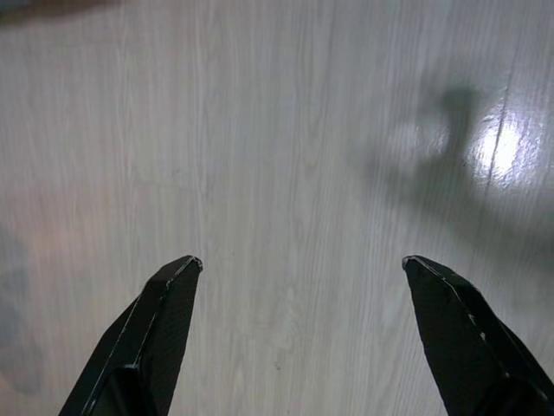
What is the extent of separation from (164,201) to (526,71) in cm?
48.3

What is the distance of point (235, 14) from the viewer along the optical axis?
0.433 meters

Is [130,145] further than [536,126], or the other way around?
[130,145]

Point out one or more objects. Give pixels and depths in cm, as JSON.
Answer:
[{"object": "floor", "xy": [286, 130], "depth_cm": 43.4}]

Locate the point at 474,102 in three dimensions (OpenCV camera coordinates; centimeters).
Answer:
(19.4, -10.3, 34.0)

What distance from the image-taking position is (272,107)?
43.6 cm

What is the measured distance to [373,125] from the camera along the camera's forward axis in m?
0.387

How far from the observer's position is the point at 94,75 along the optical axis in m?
0.580

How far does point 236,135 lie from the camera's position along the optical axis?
470 millimetres

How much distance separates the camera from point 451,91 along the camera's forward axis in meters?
0.347

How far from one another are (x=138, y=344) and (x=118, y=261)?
62.7 centimetres

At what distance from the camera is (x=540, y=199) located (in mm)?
330

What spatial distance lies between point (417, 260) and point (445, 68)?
31.2 centimetres

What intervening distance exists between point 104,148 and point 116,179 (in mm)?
58

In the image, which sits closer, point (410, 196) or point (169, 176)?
point (410, 196)

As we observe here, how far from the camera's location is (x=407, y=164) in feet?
1.250

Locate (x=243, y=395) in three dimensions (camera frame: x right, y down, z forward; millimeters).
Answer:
(-51, 297, 554)

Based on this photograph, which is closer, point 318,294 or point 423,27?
point 423,27
